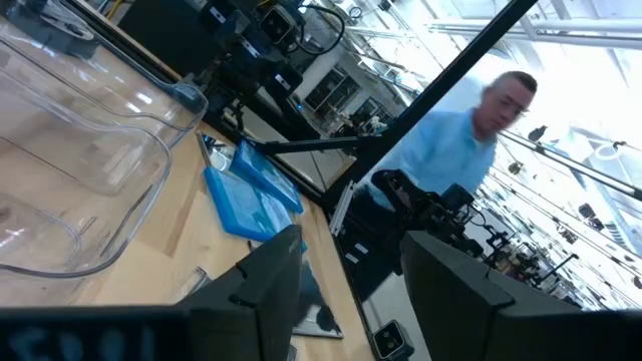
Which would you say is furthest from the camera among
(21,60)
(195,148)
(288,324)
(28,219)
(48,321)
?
(195,148)

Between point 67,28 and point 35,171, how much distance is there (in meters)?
0.28

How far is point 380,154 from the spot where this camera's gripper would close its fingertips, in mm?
673

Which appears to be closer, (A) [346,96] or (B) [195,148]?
(B) [195,148]

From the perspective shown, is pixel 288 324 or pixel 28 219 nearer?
pixel 288 324

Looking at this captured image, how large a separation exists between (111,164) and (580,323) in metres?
0.36

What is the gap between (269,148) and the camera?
24.20 inches

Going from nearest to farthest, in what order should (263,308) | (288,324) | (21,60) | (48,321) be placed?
(48,321) < (263,308) < (288,324) < (21,60)

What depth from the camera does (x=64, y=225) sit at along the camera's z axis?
23.3 cm

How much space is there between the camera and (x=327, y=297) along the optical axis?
0.41m

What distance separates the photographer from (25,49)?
33.7 centimetres

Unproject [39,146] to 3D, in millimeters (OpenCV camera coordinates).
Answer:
(-234, -30, 264)

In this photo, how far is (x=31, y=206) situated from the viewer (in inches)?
8.88

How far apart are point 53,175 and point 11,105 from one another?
8.2cm

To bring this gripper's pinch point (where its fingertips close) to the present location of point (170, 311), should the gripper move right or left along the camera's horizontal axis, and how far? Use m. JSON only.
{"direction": "left", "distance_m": 0.027}

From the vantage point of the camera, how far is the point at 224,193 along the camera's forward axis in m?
0.40

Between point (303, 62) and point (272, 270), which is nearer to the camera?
point (272, 270)

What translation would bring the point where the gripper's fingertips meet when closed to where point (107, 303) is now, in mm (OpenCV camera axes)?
(-155, 61, 106)

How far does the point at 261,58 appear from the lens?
524 millimetres

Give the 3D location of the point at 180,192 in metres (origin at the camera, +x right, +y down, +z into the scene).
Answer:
(-0.157, 0.009, 0.353)

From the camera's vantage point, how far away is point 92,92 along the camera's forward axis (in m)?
0.37

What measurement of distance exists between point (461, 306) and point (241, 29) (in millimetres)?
531

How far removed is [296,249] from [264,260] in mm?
14

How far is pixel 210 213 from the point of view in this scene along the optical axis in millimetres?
365

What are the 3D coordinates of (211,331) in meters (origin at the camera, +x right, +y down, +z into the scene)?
(-0.015, 0.019, 0.042)

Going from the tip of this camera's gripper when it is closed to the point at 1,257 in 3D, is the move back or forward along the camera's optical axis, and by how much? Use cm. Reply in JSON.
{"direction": "forward", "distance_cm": 8.2}

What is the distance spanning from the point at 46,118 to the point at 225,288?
1.097 feet
